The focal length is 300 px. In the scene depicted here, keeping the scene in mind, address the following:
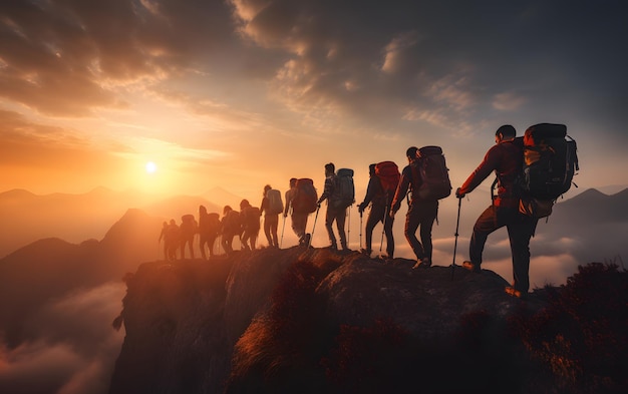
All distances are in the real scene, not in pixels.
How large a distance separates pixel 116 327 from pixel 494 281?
35.3m

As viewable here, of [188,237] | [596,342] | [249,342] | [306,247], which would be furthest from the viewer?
[188,237]

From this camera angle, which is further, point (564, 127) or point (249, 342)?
point (249, 342)

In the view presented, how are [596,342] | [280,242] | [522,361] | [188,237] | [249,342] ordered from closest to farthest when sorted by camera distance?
[596,342]
[522,361]
[249,342]
[280,242]
[188,237]

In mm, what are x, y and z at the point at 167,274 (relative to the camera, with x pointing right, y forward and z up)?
(-12589, 25703, -6617)

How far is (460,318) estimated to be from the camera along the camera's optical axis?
592 centimetres

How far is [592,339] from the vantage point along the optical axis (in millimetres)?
4336

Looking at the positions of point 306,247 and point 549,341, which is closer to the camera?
point 549,341

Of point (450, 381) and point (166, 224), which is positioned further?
point (166, 224)

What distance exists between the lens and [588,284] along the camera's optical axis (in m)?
4.74

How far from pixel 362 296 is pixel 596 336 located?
13.8 ft

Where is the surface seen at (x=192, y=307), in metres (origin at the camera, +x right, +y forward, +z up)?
(-9.18, 22.59, -8.31)

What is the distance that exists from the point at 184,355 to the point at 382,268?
18450 millimetres

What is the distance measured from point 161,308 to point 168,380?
594cm

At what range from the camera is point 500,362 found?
17.4ft

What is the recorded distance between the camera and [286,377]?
248 inches

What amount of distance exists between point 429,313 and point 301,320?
2911 millimetres

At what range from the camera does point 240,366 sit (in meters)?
7.32

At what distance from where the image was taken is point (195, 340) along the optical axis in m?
20.0

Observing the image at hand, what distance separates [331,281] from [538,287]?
530cm

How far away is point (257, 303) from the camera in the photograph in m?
15.6

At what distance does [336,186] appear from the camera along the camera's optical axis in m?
12.1

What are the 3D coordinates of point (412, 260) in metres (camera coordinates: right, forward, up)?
(3.22, 9.77, -2.06)
